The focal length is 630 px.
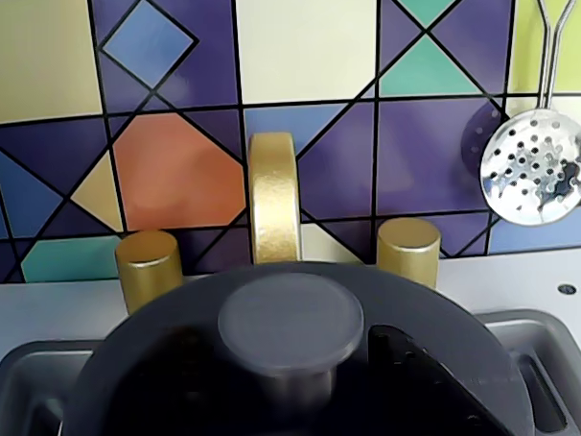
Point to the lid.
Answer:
(300, 376)

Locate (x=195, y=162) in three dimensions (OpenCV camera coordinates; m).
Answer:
(-0.043, -0.025, 0.282)

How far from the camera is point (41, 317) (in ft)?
0.932

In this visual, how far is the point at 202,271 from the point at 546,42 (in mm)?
193

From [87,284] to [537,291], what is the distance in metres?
0.220

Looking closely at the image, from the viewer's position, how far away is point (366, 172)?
0.968 ft

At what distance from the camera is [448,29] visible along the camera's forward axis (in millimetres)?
264

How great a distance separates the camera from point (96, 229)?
29.4cm

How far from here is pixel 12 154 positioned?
0.888 ft

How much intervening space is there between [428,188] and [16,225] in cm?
19.6

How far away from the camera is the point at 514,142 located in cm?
28.2

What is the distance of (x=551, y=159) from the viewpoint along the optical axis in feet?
0.928

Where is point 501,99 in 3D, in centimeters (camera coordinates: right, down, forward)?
(9.7, -5.4, 28.2)

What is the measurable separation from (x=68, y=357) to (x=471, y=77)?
0.208 m

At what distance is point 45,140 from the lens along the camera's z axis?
0.269 m
